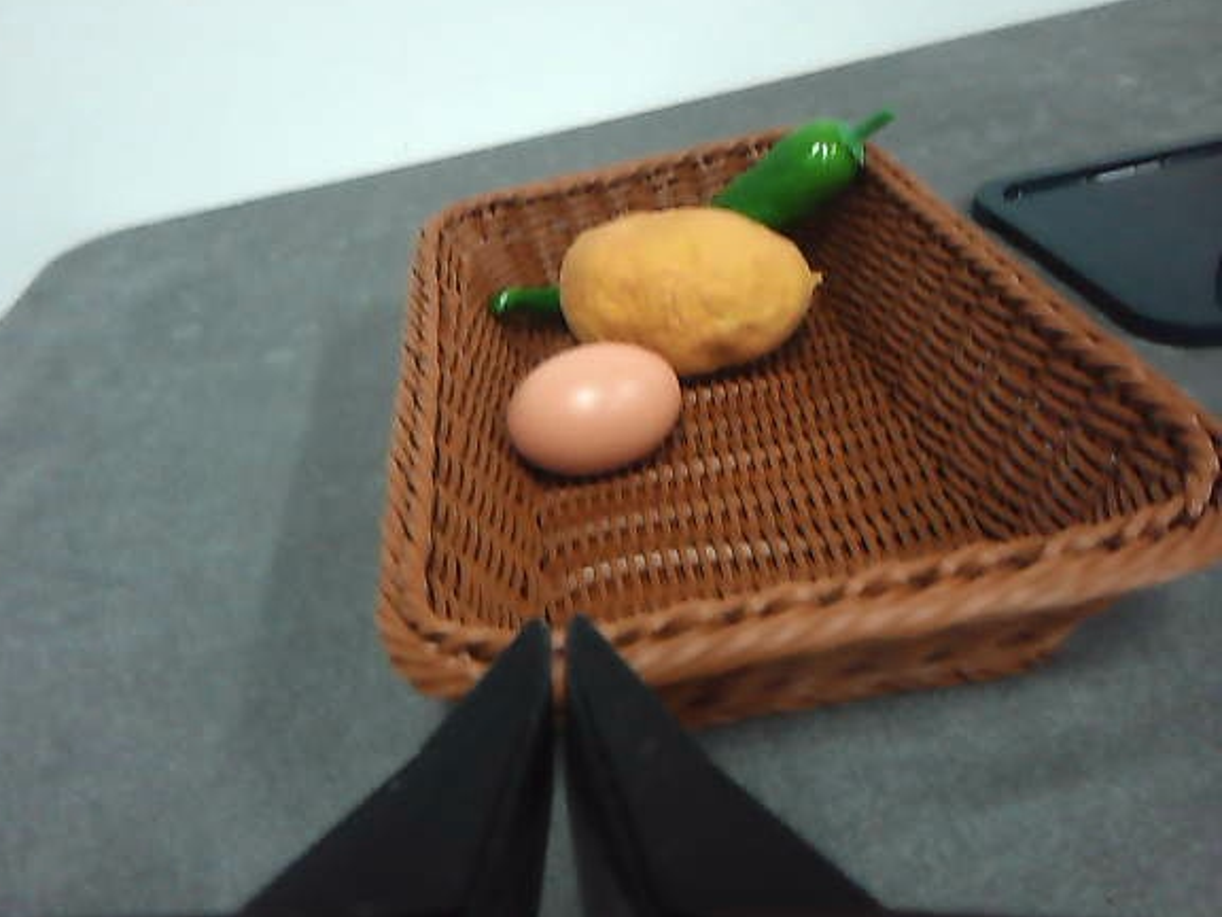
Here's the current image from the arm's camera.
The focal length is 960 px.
Q1. In terms of depth, which comes first from the camera: the basket at [480, 521] or the orange fruit at [690, 287]?
a. the orange fruit
b. the basket
A1. b. the basket

Q2. Give the 3D distance separating the egg at [592, 408] and the basket at [480, 521].
a. 5.5 cm
b. 2.7 cm
A2. a. 5.5 cm

Q3. From this photo, how wide is the egg at [592, 408]?
a. 14.3 cm
b. 5.9 cm
c. 22.1 cm
d. 9.2 cm
A3. b. 5.9 cm

Q4. camera to the green pepper at [798, 166] distance pls
a. 15.1 cm
b. 24.0 cm
c. 60.3 cm
d. 38.0 cm
A4. d. 38.0 cm

Q5. i need the depth for the egg at [592, 408]
a. 30.8 cm
b. 52.1 cm
A5. a. 30.8 cm

